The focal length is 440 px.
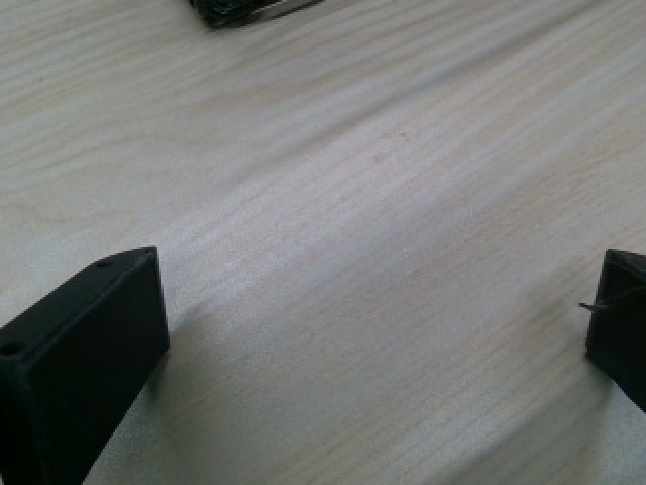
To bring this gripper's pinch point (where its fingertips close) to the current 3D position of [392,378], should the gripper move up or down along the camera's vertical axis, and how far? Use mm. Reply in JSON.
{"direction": "down", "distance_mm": 23}

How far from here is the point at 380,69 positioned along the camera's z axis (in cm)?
13.3

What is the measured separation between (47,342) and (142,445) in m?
0.045

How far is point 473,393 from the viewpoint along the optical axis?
92 mm

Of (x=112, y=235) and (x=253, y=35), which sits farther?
(x=253, y=35)

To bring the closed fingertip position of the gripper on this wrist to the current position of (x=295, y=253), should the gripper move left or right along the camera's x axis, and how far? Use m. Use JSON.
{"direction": "left", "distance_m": 0.020}

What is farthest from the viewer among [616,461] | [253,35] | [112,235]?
[253,35]

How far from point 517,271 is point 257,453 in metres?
0.071

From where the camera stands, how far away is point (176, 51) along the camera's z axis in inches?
5.48

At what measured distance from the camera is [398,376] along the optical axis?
0.307 ft

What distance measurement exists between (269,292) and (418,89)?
0.075 metres

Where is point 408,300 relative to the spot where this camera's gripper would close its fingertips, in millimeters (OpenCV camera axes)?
(6, 7, -11)

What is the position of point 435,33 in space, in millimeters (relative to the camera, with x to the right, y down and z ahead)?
(36, -67, 139)

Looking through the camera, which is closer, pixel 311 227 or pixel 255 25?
pixel 311 227

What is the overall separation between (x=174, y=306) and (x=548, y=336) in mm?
85

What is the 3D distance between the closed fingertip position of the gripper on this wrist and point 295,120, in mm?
49

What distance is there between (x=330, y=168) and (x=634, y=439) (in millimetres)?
91

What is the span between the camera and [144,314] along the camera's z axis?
0.076 m

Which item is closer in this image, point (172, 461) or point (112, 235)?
point (172, 461)

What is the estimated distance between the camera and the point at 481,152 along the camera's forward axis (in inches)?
4.65

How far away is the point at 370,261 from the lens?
0.347 ft

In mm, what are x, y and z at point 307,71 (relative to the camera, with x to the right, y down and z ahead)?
(-5, -52, 134)

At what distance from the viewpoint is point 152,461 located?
0.291ft

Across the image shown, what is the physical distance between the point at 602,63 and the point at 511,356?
0.099m

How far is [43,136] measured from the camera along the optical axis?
12.6 cm

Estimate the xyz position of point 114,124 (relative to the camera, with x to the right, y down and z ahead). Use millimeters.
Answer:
(-60, -34, 127)

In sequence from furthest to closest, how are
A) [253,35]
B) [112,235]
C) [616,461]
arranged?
[253,35], [112,235], [616,461]
